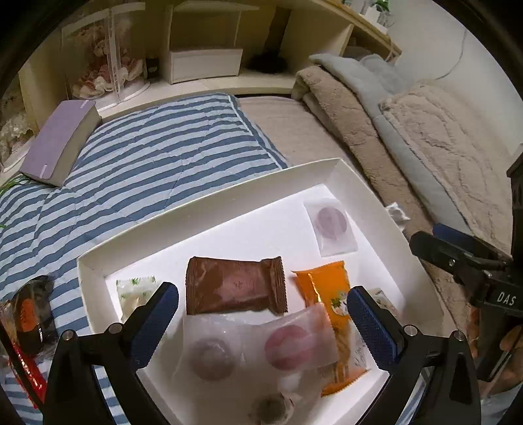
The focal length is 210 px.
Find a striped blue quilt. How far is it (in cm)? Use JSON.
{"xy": [147, 157], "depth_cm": 18.4}
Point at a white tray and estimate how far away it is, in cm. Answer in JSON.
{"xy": [98, 265], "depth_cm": 12.0}
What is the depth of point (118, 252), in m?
0.127
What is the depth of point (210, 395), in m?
0.106
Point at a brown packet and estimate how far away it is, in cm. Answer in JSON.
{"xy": [234, 284], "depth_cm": 14.8}
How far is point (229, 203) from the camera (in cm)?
17.2
